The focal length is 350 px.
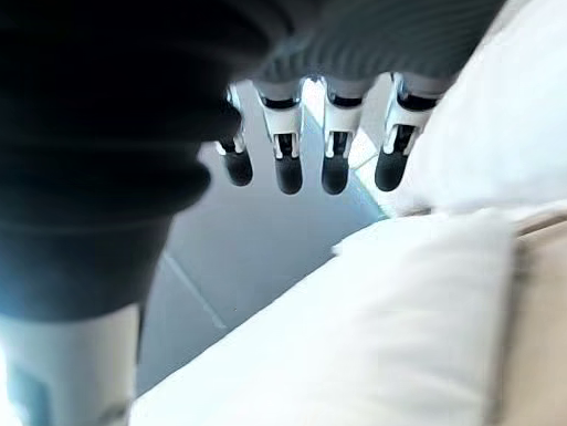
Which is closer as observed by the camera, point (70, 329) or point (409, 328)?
point (70, 329)

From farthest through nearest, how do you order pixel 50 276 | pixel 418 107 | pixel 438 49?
pixel 418 107
pixel 438 49
pixel 50 276

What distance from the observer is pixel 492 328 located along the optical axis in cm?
22.1

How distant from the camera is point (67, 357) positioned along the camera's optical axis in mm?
63

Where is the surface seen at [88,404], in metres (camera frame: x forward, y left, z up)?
(0.067, 0.038, -0.038)

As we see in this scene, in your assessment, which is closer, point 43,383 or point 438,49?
point 43,383

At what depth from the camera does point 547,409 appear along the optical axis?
0.160 metres

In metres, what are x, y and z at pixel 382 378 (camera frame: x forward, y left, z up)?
(0.199, -0.059, -0.098)

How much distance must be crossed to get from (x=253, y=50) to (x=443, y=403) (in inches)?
7.80

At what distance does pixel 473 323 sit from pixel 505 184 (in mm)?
225

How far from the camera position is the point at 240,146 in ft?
0.550

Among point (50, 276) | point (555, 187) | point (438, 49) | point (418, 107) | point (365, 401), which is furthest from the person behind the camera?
point (555, 187)

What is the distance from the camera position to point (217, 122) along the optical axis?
0.064 m

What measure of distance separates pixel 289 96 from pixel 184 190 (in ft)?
0.281

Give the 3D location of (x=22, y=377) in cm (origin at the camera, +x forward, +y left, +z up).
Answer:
(6.3, 4.8, -3.0)

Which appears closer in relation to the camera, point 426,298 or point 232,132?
point 232,132

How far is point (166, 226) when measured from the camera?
0.066m

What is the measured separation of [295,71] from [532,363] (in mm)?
209

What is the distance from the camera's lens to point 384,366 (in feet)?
0.675

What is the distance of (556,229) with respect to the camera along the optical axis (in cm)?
29.2

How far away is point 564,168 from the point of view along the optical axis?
0.292m
